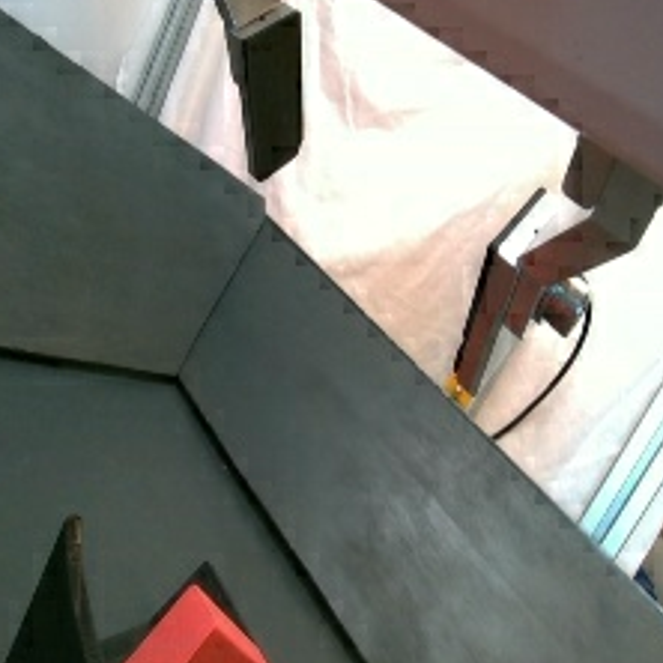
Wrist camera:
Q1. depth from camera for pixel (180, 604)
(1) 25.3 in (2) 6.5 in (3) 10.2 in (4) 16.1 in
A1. 2

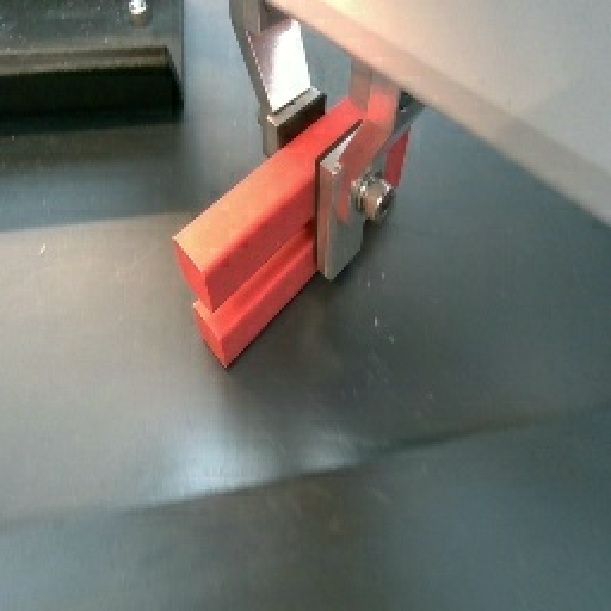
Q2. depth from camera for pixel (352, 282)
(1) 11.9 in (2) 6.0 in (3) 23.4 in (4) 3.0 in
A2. 2

